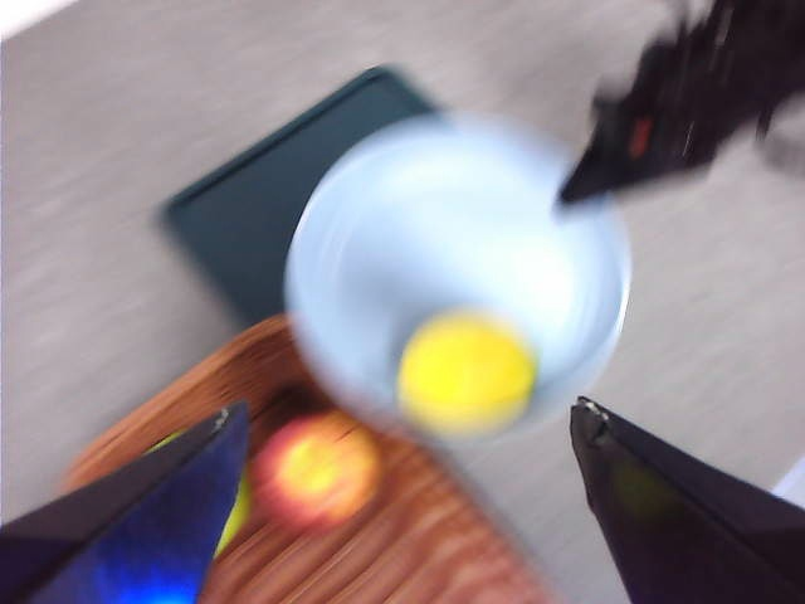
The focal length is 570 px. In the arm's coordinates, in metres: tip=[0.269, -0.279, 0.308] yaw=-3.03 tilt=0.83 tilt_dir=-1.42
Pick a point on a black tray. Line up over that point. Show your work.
Black tray: pixel (233, 219)
Spot straight below the gripper: (435, 530)
Offset right in the picture ≈ -0.173 m
Offset up in the picture ≈ 0.262 m
Picture right, in the arm's axes = (cos(yaw), sin(yaw)) = (cos(-3.03), sin(-3.03)) = (-0.994, -0.111)
Picture up, in the arm's axes = (-sin(yaw), cos(yaw)) = (0.111, -0.994)
Move = offset right × picture right + offset up × picture up = -0.173 × (-0.994, -0.111) + 0.262 × (0.111, -0.994) = (0.201, -0.241) m
New position = tip + move = (0.269, -0.279) + (0.201, -0.241) = (0.470, -0.520) m
Length of the move = √(0.201² + (-0.241)²) = 0.314 m
Lined up to begin with (within 0.02 m)? 0.314 ≥ 0.02, so no
